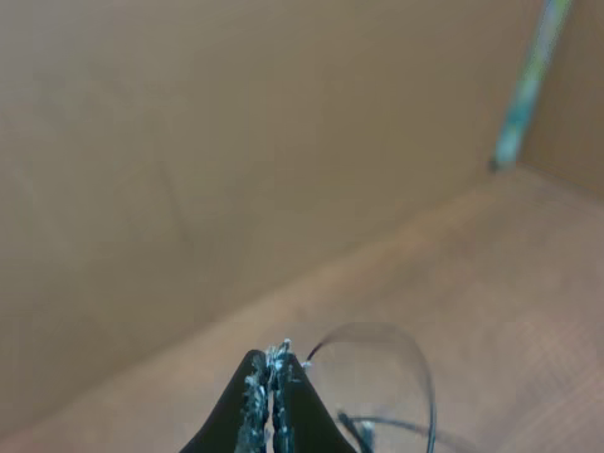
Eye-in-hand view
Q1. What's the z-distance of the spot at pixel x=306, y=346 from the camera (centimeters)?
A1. 62.2 centimeters

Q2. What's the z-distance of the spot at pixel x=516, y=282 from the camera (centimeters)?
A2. 69.6 centimeters

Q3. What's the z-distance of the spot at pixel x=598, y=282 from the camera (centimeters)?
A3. 68.9 centimeters

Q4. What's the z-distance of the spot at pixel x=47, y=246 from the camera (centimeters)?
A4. 42.8 centimeters

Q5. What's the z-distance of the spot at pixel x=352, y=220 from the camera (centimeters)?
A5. 73.0 centimeters

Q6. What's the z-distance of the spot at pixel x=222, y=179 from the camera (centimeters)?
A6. 51.8 centimeters

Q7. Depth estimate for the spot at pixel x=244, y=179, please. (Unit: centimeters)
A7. 53.9 centimeters

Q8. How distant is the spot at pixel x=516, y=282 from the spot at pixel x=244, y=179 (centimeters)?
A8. 48.3 centimeters

